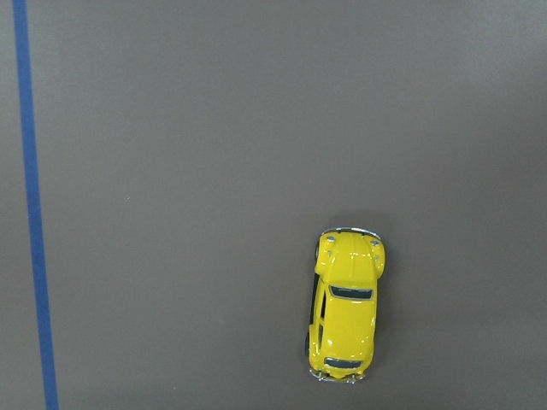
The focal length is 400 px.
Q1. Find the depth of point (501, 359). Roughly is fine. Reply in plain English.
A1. Approximately 31 centimeters.

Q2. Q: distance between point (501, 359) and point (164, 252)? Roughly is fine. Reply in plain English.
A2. 28 centimeters or so.

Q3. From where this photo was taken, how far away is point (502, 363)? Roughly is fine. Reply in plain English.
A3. Roughly 31 centimeters from the viewpoint.

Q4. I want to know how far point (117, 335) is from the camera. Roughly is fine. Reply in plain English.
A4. 31 centimeters or so.

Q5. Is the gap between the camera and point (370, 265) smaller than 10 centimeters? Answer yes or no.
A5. no

